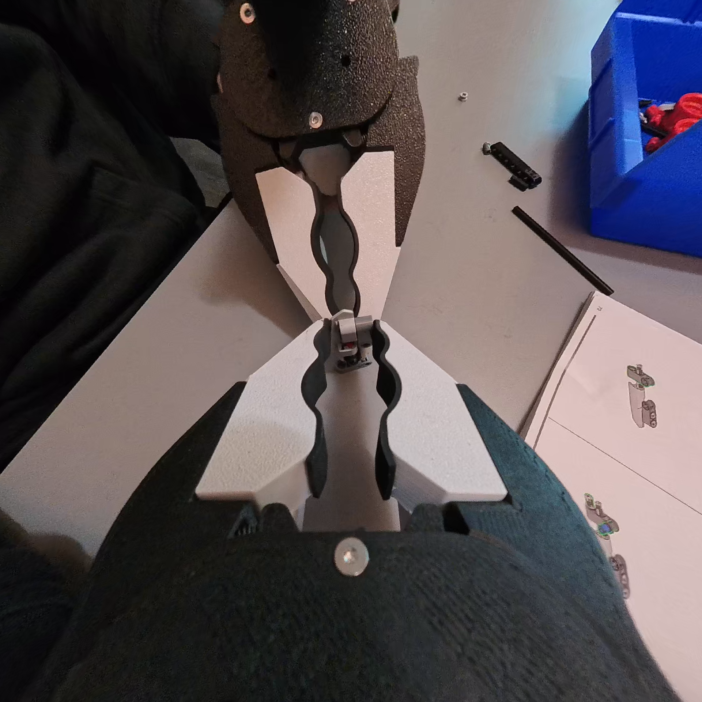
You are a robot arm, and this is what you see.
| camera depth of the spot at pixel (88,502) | 0.162 m |
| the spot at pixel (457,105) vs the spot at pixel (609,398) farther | The spot at pixel (457,105) |
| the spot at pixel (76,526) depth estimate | 0.158 m |
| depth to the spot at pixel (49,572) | 0.138 m |
